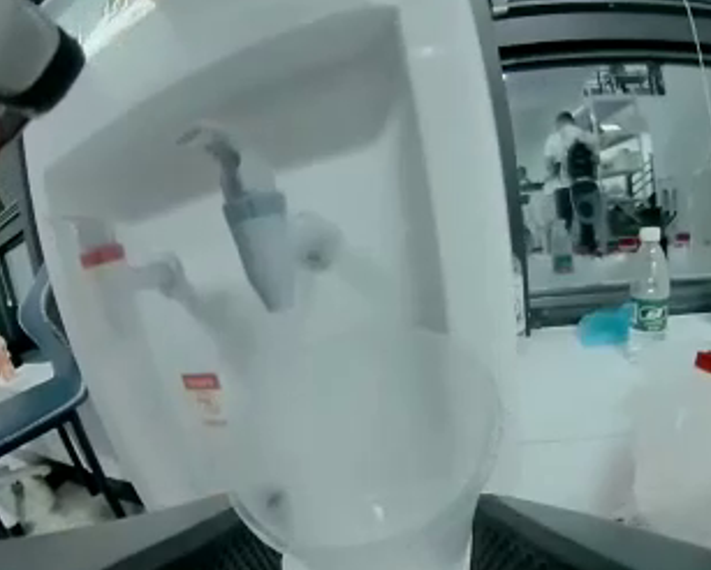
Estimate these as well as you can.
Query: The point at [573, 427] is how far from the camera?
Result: 38.7 cm, roughly.
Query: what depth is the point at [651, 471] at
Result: About 27.6 cm.
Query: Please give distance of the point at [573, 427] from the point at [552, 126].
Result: About 75.9 cm, straight-line.
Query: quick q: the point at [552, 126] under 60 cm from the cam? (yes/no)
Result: no
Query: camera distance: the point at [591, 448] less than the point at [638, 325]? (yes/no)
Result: yes
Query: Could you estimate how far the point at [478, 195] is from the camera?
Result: I'd estimate 12.7 cm.
